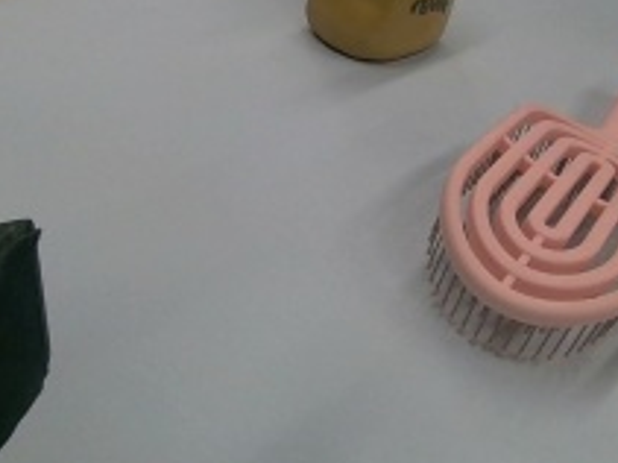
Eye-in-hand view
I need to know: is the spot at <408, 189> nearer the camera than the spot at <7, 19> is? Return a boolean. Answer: true
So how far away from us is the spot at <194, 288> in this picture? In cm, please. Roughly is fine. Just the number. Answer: 21
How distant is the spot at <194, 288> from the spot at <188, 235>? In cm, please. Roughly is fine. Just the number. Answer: 3
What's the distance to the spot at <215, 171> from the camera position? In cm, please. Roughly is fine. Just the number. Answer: 26
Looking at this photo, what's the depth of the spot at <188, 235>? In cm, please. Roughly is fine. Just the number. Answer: 23
